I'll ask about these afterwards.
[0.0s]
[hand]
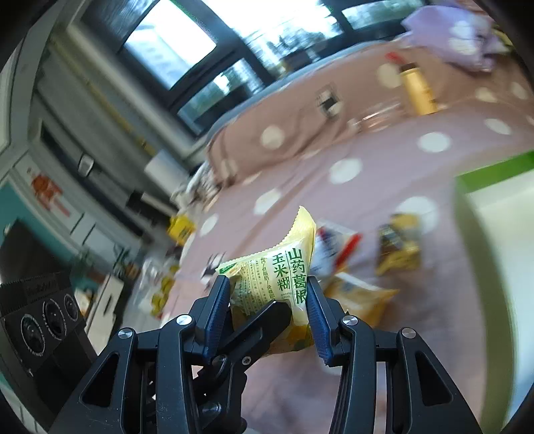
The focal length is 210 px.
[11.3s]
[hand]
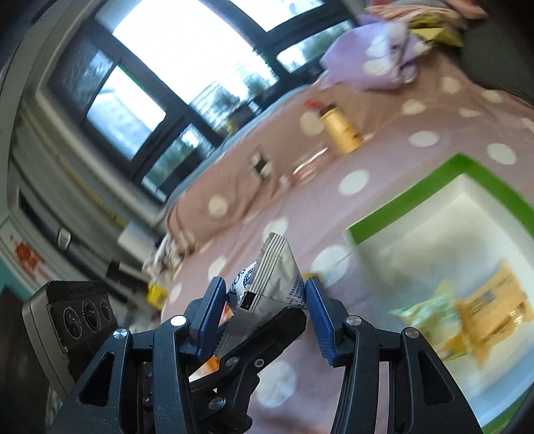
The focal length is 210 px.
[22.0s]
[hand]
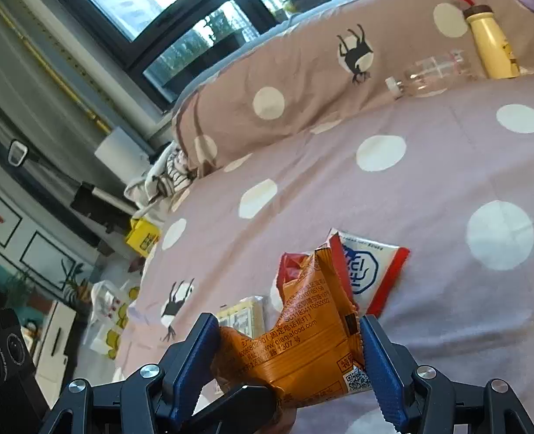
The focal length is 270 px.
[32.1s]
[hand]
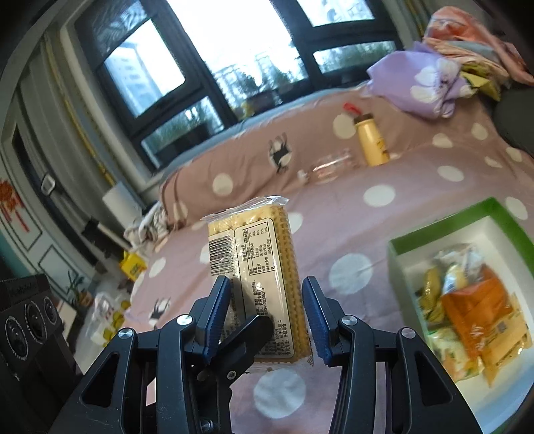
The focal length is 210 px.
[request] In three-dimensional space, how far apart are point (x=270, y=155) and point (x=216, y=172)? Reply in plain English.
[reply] About 17.8 cm.
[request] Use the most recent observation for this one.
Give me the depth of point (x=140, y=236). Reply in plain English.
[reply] 65.0 cm or so.
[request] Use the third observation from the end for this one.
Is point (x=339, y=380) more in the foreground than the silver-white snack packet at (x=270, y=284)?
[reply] no
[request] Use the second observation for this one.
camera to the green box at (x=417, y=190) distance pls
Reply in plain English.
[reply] 20.3 cm or so.
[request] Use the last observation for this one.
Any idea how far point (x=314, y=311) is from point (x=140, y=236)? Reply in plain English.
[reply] About 73.5 cm.
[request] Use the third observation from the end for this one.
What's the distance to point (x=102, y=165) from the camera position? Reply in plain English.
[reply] Estimated at 105.5 cm.
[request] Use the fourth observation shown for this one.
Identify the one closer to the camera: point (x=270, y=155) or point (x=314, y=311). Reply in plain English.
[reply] point (x=314, y=311)
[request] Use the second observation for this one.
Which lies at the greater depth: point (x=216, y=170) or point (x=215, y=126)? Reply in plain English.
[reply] It's point (x=215, y=126).
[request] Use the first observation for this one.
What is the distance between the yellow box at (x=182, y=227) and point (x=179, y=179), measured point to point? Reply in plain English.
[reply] Estimated: 33.7 cm.
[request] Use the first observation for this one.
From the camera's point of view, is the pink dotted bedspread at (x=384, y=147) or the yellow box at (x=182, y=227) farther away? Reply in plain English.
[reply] That would be the yellow box.
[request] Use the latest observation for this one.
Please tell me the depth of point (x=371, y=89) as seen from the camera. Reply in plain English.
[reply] Close to 43.1 cm.
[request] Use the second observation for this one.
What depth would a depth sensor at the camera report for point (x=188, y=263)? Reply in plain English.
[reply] That's 69.9 cm.
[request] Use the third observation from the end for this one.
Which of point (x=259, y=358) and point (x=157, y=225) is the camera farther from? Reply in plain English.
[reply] Point (x=157, y=225), by depth.
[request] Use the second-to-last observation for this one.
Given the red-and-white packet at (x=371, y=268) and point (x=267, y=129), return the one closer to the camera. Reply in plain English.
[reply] The red-and-white packet at (x=371, y=268) is the nearer one.
